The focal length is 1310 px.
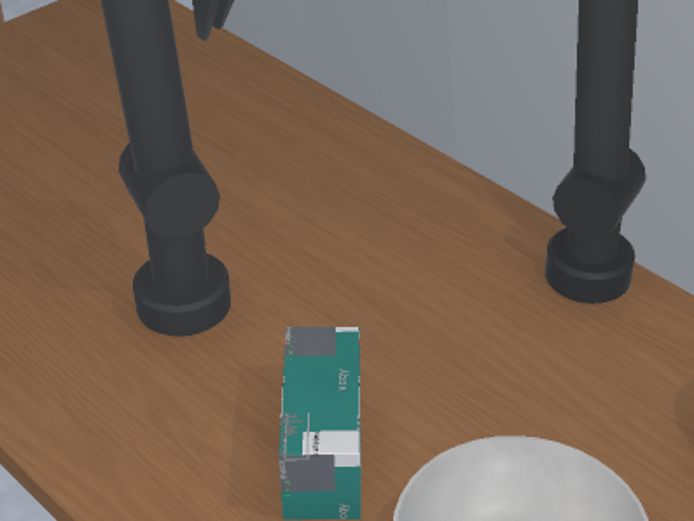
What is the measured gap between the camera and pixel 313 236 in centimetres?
121.8

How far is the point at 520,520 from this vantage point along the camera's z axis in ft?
3.135

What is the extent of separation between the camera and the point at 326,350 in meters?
0.998

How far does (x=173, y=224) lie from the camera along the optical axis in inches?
41.05

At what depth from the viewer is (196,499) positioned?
3.221 ft

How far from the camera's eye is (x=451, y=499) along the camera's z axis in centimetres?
95.3

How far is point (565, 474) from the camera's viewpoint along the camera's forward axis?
956 millimetres

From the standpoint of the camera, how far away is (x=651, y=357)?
1.089 meters
